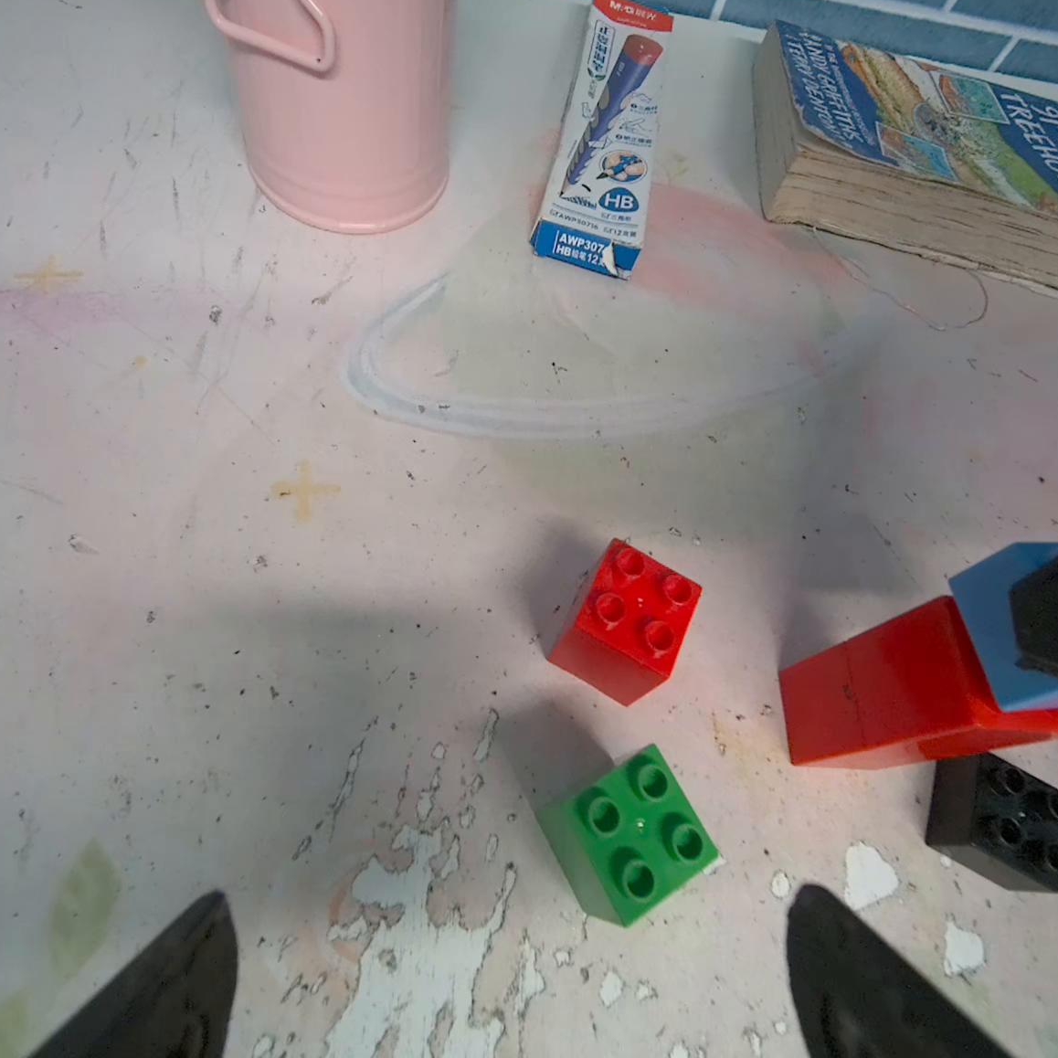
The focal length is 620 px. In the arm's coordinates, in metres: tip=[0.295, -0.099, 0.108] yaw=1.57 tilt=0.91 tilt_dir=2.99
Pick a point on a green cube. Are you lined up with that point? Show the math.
Green cube: pixel (631, 842)
Going straight down, the gripper lands at: (450, 875)
Error right in the picture ≈ 0.043 m
Error up in the picture ≈ 0.008 m
Picture right, in the arm's axes = (cos(yaw), sin(yaw)) = (cos(1.57), sin(1.57)) = (0.001, 1.000)
Picture up, in the arm's axes = (-sin(yaw), cos(yaw)) = (-1.000, 0.001)
Move = error right · picture right + error up · picture up = 0.043 · (0.001, 1.000) + 0.008 · (-1.000, 0.001) = (-0.008, 0.043) m
Target = tip + move = (0.295, -0.099) + (-0.008, 0.043) = (0.287, -0.056) m
Length of the move = √((-0.008)² + 0.043²) = 0.044 m
Lined up (within 0.02 m)? 0.044 ≥ 0.02, so no
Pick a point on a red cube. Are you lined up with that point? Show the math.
Red cube: pixel (618, 644)
Going straight down, the gripper lands at: (450, 875)
Error right in the picture ≈ 0.044 m
Error up in the picture ≈ 0.058 m
Picture right, in the arm's axes = (cos(yaw), sin(yaw)) = (cos(1.57), sin(1.57)) = (0.001, 1.000)
Picture up, in the arm's axes = (-sin(yaw), cos(yaw)) = (-1.000, 0.001)
Move = error right · picture right + error up · picture up = 0.044 · (0.001, 1.000) + 0.058 · (-1.000, 0.001) = (-0.058, 0.044) m
Target = tip + move = (0.295, -0.099) + (-0.058, 0.044) = (0.237, -0.055) m
Length of the move = √((-0.058)² + 0.044²) = 0.073 m
Lined up (within 0.02 m)? 0.073 ≥ 0.02, so no
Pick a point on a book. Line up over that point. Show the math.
Book: pixel (917, 157)
Going straight down, the gripper lands at: (450, 875)
Error right in the picture ≈ 0.217 m
Error up in the picture ≈ 0.296 m
Picture right, in the arm's axes = (cos(yaw), sin(yaw)) = (cos(1.57), sin(1.57)) = (0.001, 1.000)
Picture up, in the arm's axes = (-sin(yaw), cos(yaw)) = (-1.000, 0.001)
Move = error right · picture right + error up · picture up = 0.217 · (0.001, 1.000) + 0.296 · (-1.000, 0.001) = (-0.296, 0.217) m
Target = tip + move = (0.295, -0.099) + (-0.296, 0.217) = (-0.001, 0.118) m
Length of the move = √((-0.296)² + 0.217²) = 0.367 m
Lined up before the move (within 0.02 m)? 0.367 ≥ 0.02, so no
